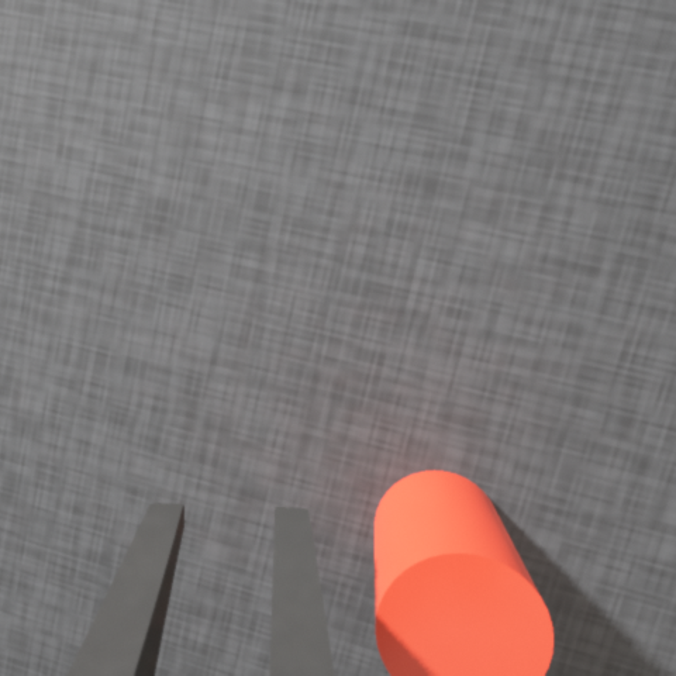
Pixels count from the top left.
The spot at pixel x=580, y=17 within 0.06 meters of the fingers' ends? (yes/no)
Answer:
No
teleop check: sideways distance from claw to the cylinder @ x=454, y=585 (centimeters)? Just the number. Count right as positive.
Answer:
+4.4
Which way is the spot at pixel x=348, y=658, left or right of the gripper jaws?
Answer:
right
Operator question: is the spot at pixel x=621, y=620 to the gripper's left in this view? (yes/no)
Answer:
No
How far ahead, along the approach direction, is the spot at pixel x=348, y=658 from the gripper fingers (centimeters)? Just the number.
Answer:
1.3
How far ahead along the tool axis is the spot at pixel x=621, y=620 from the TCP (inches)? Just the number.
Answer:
0.4
